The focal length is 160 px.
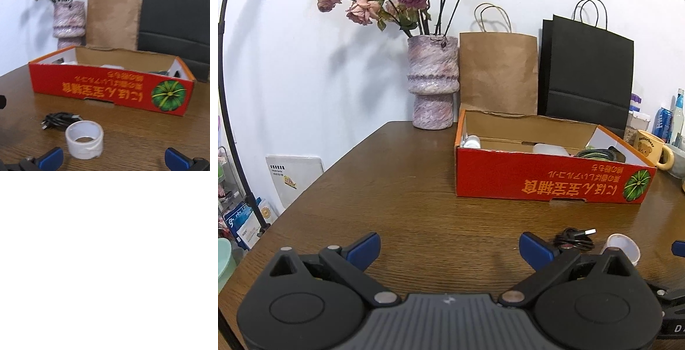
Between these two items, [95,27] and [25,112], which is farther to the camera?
[95,27]

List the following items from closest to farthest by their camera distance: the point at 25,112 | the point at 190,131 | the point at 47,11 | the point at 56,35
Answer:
1. the point at 190,131
2. the point at 25,112
3. the point at 56,35
4. the point at 47,11

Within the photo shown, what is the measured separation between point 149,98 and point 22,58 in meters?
0.837

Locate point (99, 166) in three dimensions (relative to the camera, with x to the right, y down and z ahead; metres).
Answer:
(-0.008, 0.090, 0.159)

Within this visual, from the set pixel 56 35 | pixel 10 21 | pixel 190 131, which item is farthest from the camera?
pixel 10 21

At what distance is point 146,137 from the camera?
0.204 metres

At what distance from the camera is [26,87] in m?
0.370

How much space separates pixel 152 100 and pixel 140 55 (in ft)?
0.756

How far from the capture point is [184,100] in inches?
9.52

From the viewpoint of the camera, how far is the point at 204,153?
16.9cm

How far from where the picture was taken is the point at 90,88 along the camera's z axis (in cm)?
28.7

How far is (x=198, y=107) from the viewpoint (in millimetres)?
288

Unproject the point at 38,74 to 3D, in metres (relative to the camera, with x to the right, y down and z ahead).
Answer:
(-0.139, -0.028, 0.310)

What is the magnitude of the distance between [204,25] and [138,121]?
15.62 inches

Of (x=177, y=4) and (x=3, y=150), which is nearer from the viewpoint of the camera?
(x=3, y=150)

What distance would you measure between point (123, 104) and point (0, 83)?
0.379 m

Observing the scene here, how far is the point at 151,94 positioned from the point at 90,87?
108 mm

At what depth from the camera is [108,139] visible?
0.202 m

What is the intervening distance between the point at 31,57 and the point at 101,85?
2.285 feet

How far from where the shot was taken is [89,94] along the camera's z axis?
0.965 feet

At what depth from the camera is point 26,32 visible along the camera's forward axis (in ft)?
2.512

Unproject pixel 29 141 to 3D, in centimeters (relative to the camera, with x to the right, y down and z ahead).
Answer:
(-10.7, 7.4, 19.1)

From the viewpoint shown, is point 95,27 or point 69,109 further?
point 95,27
